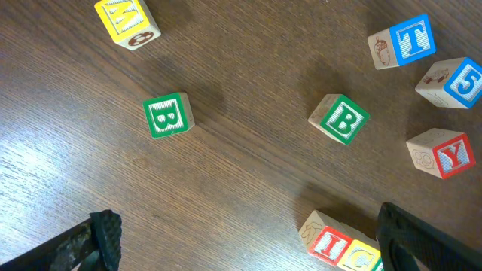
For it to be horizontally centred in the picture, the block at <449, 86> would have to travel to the left.
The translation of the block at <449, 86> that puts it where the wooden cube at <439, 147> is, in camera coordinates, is 0 cm to the left, 5 cm down and 1 cm forward.
